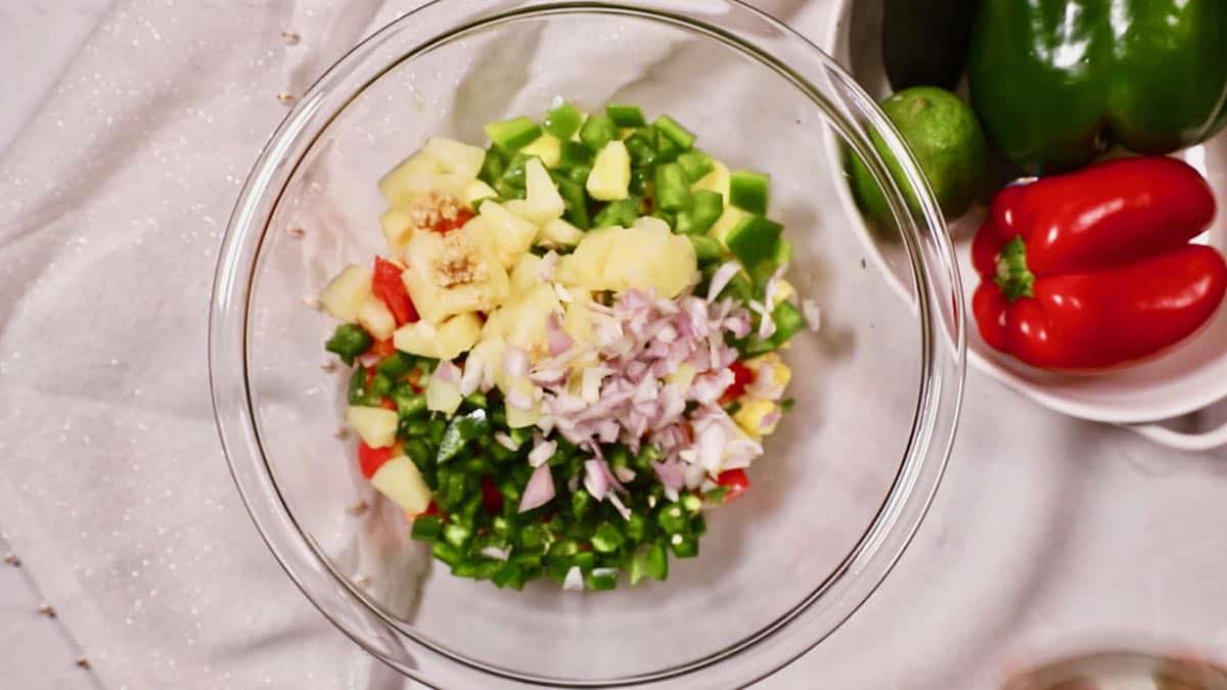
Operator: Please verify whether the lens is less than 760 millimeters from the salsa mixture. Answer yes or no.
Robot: yes
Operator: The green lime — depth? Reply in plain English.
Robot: 566 millimeters.
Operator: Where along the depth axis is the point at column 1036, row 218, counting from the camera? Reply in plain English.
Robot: It's about 582 millimeters away.
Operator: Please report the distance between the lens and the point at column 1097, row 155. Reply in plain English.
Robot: About 603 millimeters.
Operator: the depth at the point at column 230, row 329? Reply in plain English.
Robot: That's 586 millimeters.
